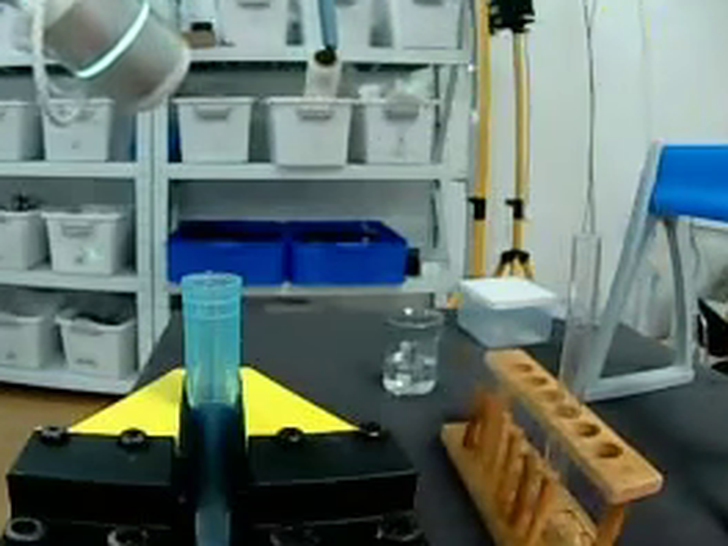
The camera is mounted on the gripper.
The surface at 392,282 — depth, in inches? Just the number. 82.7
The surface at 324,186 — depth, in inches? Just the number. 101.5
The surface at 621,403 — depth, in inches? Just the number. 22.9
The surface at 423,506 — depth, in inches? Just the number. 16.7
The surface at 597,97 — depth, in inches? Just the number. 107.3
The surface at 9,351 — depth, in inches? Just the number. 77.7
